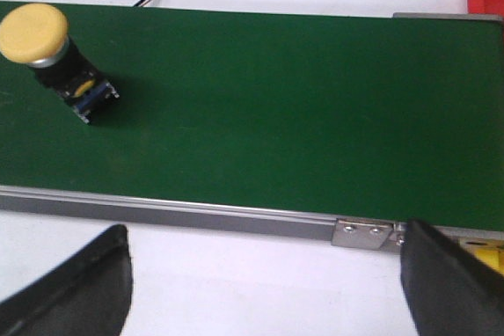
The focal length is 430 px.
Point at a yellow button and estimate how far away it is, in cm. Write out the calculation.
Pixel: (32, 32)
Edges: (32, 3), (32, 62)
Apparent size = 62 - 3 = 59 px
Real size: about 3.2 cm
Depth = focal length * real size / apparent size = 430 * 3.2 / 59 = 23.3 cm
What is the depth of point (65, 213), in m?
0.330
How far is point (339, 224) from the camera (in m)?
0.262
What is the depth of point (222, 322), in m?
0.305
